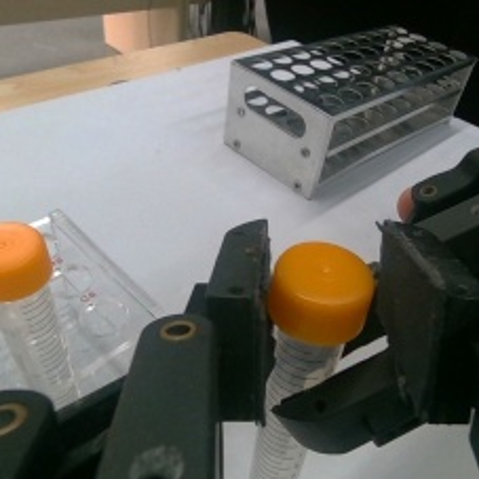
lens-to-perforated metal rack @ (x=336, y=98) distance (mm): 334
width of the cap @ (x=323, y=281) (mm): 19
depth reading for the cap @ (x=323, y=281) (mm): 89
